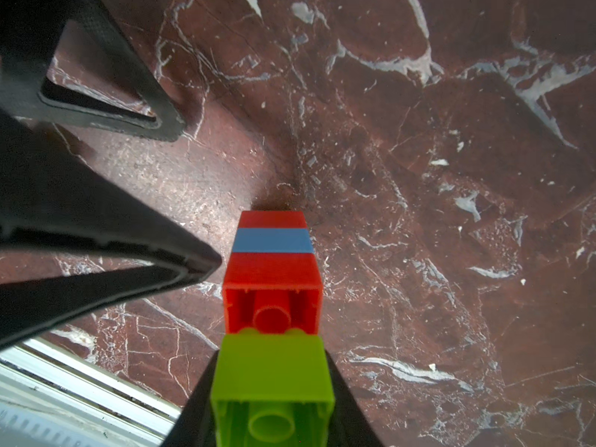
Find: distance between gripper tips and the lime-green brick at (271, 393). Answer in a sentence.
The Euclidean distance from the gripper fingertips to the lime-green brick at (271, 393) is 3.1 cm.
